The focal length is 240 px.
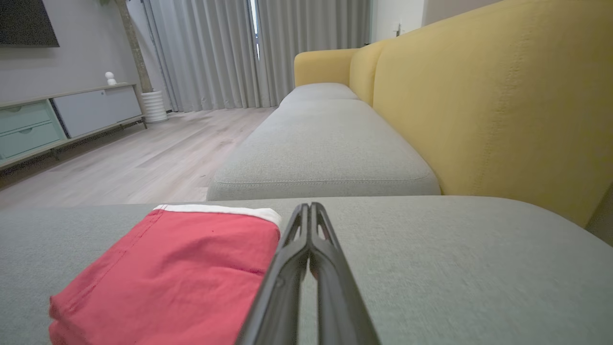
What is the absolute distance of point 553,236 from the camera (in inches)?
11.16

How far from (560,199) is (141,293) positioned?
27.17 inches

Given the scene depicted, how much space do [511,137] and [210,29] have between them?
3.68 meters

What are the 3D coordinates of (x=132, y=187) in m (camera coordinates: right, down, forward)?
(-0.978, -0.027, 1.310)

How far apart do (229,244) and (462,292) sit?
0.21 m

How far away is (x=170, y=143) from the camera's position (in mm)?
2018

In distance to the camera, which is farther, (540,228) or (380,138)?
(380,138)

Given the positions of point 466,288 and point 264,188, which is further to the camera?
point 264,188

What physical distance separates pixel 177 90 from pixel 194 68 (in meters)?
0.41

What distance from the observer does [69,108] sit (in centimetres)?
175.8

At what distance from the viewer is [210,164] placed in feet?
5.09

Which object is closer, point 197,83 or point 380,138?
point 380,138

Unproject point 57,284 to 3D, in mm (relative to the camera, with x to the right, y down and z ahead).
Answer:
(-257, 96, 230)

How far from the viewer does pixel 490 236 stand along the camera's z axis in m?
0.28

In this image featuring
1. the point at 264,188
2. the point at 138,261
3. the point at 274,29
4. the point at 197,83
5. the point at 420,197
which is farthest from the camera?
the point at 197,83

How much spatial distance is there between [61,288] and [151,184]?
128.5 centimetres

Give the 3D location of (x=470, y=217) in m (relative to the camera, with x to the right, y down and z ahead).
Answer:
(0.226, 0.035, 0.322)

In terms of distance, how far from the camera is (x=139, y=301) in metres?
0.17

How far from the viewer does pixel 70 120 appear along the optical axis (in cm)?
177.1

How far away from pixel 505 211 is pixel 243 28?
3.58 metres

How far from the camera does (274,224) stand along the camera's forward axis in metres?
0.25

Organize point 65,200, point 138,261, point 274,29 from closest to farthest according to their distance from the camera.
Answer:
1. point 138,261
2. point 65,200
3. point 274,29

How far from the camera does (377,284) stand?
0.22 metres
